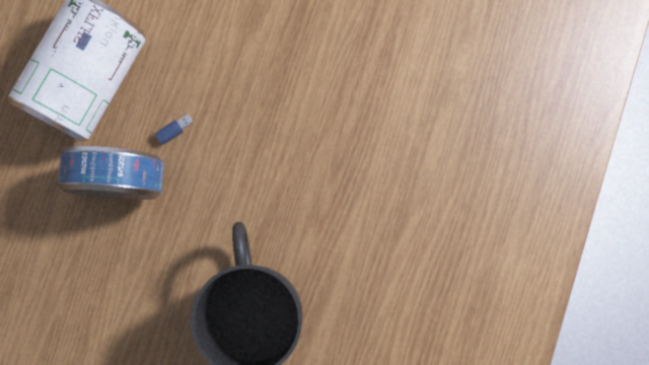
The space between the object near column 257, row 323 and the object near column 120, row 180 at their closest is 6.8 cm.
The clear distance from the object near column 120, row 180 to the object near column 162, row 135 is 1.8 cm.
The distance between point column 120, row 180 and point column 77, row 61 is 10.8 cm.
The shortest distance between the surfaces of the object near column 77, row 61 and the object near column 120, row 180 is 1.0 cm.
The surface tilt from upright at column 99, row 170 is 90°.
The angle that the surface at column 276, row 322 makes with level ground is 0°.
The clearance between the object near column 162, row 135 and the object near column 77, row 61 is 4.7 cm.
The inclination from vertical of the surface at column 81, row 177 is 70°.
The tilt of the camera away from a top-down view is 6°.
